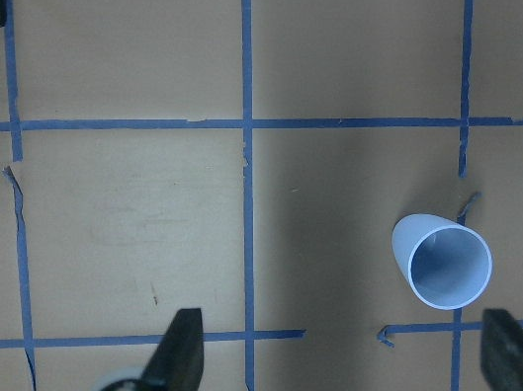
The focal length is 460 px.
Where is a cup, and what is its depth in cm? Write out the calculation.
Location: (444, 258)
Edges: (393, 244), (487, 282)
Apparent size = √((487 - 393)² + (282 - 244)²) = 101 px
Actual size ≈ 9.9 cm
Distance = focal length × actual size / apparent size = 460 × 9.9 / 101 = 45.1 cm
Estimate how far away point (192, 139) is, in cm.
49.4
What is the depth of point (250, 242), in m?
0.510
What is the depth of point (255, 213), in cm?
50.7
